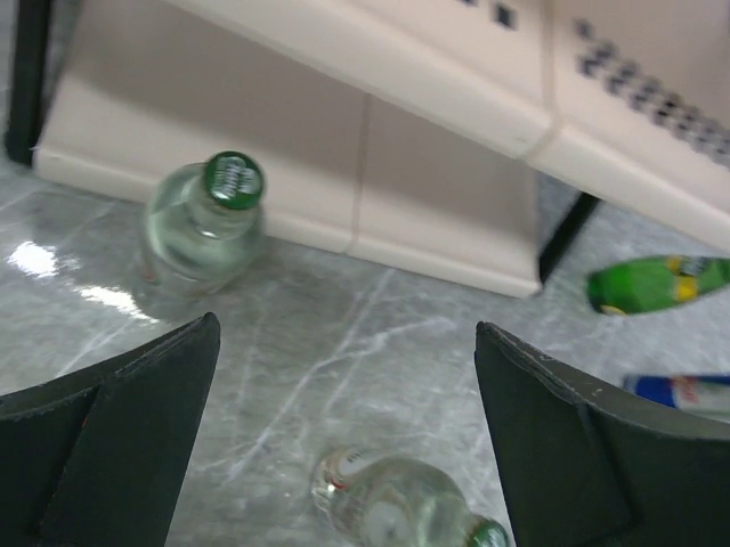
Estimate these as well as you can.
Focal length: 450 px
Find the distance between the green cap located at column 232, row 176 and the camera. around 0.19 metres
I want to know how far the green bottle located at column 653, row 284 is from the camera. around 0.51 metres
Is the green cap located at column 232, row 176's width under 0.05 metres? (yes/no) yes
